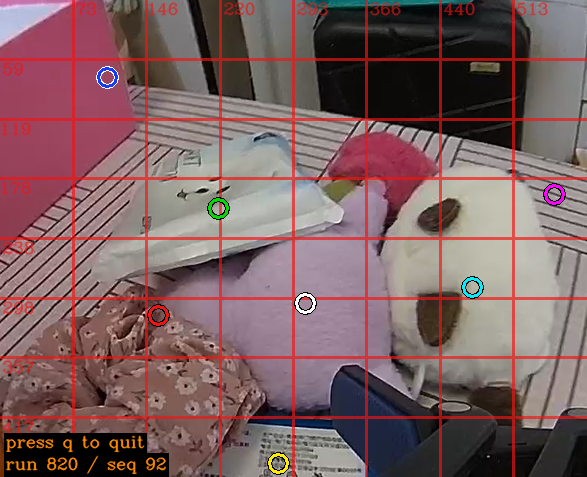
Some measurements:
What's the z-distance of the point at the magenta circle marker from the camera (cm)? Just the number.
32.1
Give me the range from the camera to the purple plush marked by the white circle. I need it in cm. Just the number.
21.5
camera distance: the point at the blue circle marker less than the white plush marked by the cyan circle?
no
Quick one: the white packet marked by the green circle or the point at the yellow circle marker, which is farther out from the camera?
white packet marked by the green circle
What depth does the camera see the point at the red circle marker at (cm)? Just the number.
22.5
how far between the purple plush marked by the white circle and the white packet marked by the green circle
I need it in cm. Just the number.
5.2
